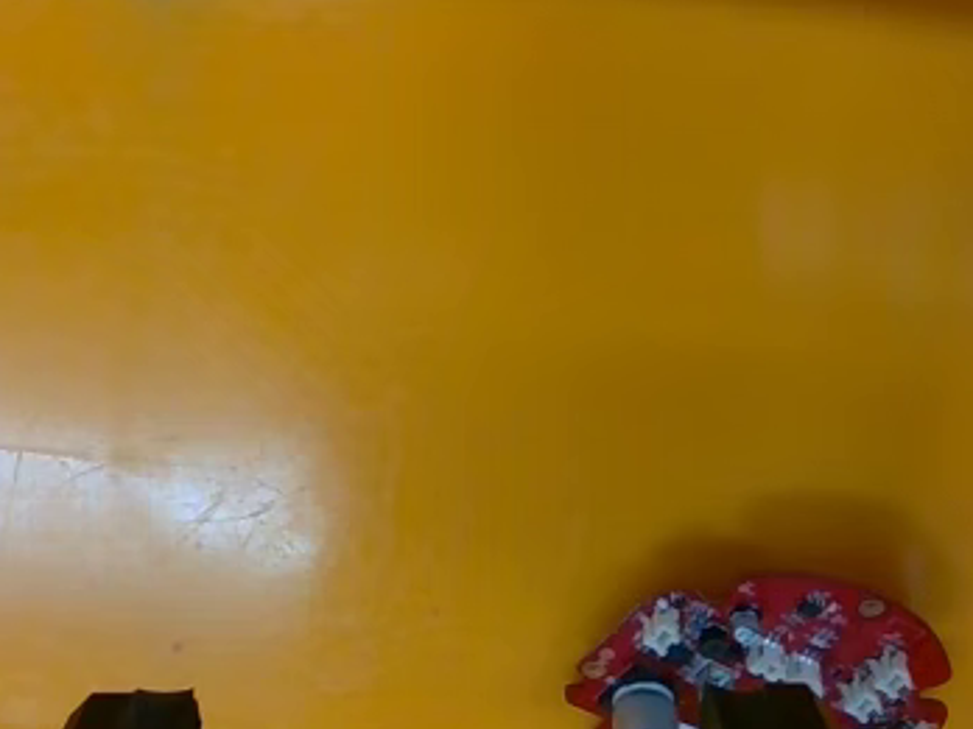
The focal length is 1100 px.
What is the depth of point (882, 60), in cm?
22.6
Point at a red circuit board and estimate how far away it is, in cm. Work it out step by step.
Location: (778, 643)
Endpoints: (580, 664), (946, 714)
Size in the image = √((946 - 580)² + (714 - 664)²) = 369 px
True size ≈ 9.4 cm
Distance = focal length · true size / size in the image = 1100 · 9.4 / 369 = 28.0 cm
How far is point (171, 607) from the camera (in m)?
0.273
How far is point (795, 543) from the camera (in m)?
0.269
